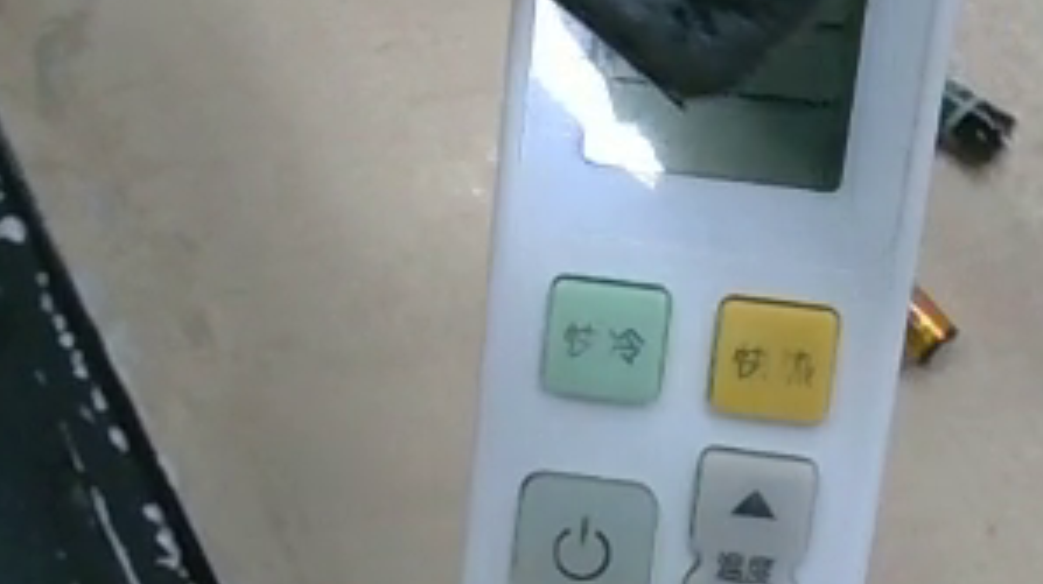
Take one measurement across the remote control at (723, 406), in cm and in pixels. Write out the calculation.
Physical size ≈ 3.4 cm
Opposite edges: (482, 370), (887, 432)
Size in pixels = sqrt((887 - 482)^2 + (432 - 370)^2) = 410 px
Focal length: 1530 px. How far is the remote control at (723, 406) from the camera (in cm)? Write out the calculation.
Depth = focal length * physical size / size in pixels = 1530 * 3.4 / 410 = 12.7 cm
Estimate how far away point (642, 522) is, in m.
0.127
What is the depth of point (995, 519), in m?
0.288
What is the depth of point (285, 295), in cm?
30.7
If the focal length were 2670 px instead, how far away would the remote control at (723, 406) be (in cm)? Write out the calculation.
Depth = focal length * physical size / size in pixels = 2670 * 3.4 / 410 = 22.1 cm
